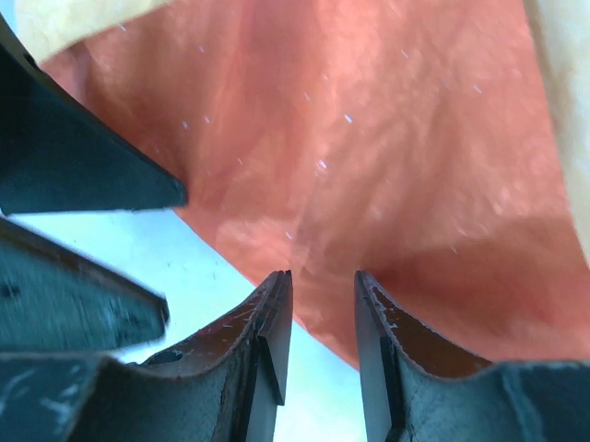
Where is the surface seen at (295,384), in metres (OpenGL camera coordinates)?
(0.000, -0.070, -0.171)

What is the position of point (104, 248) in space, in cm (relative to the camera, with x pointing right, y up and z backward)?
(-10.8, -1.6, -23.8)

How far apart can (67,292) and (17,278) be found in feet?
0.034

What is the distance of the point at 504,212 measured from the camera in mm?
116

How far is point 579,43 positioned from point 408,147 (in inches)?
2.24

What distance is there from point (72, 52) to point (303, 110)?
151 millimetres

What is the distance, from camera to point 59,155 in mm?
178

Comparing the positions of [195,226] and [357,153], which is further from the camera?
[195,226]

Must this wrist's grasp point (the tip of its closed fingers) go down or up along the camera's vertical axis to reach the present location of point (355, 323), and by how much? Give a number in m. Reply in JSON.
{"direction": "down", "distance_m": 0.018}

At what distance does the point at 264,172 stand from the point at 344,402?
100mm

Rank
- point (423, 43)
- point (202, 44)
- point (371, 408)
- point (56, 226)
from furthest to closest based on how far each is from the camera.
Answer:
point (56, 226) → point (202, 44) → point (423, 43) → point (371, 408)

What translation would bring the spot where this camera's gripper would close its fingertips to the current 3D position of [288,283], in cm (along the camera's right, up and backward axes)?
(-1.2, 0.1, 1.4)

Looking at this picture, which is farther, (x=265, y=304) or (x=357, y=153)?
(x=357, y=153)

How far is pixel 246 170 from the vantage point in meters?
0.174

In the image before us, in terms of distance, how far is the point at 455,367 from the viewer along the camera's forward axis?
0.064 metres

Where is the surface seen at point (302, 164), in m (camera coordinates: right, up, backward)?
(0.003, 0.022, -0.158)

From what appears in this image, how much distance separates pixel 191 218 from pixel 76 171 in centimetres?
5.2

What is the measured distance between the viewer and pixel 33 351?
4.10 inches

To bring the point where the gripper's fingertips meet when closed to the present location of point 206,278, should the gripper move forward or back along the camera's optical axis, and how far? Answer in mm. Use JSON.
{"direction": "forward", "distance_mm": 46}

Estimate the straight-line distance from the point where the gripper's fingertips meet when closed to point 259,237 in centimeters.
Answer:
3.7

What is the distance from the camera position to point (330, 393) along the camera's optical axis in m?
0.161

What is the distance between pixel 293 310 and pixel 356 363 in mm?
33

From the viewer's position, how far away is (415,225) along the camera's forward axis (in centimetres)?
13.6

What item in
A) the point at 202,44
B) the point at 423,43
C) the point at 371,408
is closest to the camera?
the point at 371,408

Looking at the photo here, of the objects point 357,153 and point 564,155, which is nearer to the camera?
point 564,155

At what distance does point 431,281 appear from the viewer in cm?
13.4

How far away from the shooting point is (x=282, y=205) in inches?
6.49
